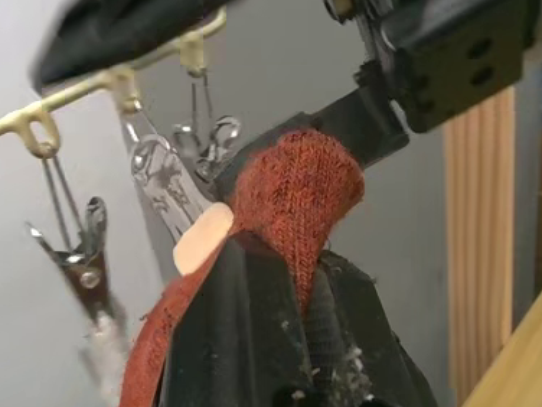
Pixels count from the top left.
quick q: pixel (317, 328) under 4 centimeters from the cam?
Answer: Nope
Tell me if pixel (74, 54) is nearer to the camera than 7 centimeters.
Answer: Nope
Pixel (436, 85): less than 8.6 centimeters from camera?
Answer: Nope
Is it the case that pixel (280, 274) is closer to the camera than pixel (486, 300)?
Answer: Yep
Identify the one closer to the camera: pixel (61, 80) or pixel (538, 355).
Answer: Pixel (61, 80)
